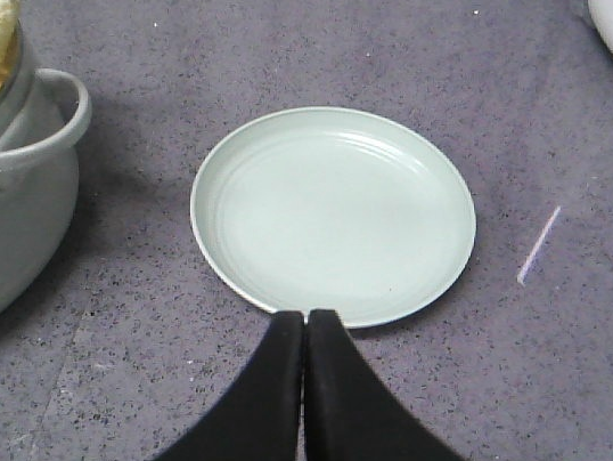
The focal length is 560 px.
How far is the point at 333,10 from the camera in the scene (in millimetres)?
609

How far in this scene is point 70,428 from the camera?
1.063 ft

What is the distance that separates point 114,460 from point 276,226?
179 millimetres

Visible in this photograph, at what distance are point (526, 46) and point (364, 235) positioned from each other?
32.6 centimetres

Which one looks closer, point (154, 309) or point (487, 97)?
point (154, 309)

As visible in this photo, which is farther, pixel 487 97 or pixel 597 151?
pixel 487 97

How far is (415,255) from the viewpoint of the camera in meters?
0.395

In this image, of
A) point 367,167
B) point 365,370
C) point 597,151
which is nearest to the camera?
point 365,370

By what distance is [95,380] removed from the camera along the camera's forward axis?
1.120ft

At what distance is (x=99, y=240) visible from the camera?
15.88 inches

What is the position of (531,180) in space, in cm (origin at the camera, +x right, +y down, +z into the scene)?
(18.5, -4.1, 46.4)

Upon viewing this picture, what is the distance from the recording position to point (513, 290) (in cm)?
39.7

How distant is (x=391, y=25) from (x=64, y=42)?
1.089ft

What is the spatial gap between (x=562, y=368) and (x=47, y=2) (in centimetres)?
58.6

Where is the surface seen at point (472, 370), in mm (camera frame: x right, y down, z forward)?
(104, 88, 359)

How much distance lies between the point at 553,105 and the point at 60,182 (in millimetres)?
430

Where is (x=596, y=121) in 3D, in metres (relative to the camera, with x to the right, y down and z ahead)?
(0.265, -0.100, 0.515)

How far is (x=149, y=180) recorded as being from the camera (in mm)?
440

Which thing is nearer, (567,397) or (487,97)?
(567,397)

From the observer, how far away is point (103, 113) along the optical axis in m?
0.486

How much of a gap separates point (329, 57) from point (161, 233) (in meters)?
0.260

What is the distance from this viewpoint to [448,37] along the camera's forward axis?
1.936ft

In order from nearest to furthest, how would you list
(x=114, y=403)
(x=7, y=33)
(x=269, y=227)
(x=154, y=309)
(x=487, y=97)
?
(x=7, y=33)
(x=114, y=403)
(x=154, y=309)
(x=269, y=227)
(x=487, y=97)
